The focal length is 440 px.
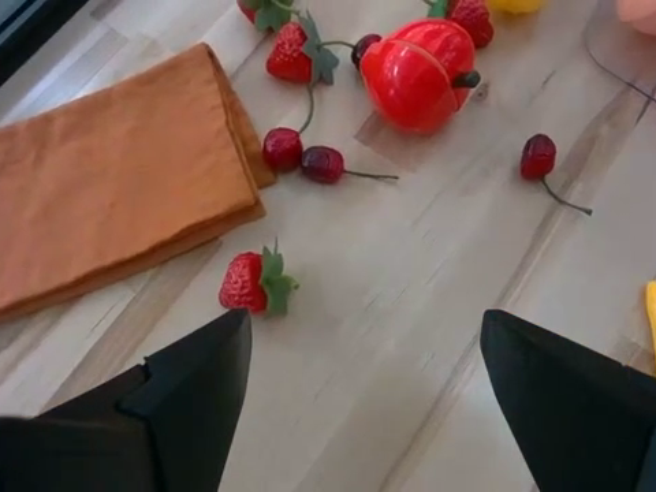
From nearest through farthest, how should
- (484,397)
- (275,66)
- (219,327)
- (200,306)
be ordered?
1. (219,327)
2. (484,397)
3. (200,306)
4. (275,66)

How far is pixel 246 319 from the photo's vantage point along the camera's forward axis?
10.0cm

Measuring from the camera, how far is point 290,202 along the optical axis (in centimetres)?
25.7

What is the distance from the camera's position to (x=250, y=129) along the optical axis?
0.890ft

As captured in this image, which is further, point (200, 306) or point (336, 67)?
point (336, 67)

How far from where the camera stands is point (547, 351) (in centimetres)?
8.1

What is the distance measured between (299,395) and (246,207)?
10.3 cm

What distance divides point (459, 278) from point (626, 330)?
0.085 m

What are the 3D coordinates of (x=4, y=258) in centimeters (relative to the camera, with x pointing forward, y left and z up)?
(25.1, 18.5, -0.7)

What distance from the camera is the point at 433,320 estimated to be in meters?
0.229

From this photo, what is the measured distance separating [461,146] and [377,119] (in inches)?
2.05

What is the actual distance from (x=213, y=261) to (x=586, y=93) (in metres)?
0.240

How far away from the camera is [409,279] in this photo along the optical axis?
0.237 meters

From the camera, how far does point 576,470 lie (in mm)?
73

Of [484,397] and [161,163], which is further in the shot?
[161,163]

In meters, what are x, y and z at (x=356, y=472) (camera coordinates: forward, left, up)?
(0.211, -0.013, -0.109)

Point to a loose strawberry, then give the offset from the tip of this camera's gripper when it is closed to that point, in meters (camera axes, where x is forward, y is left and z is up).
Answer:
(250,282), offset (0.106, 0.048, 0.003)

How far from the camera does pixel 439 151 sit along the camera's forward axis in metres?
0.259

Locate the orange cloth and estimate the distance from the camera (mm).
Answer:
(49, 192), 264 mm
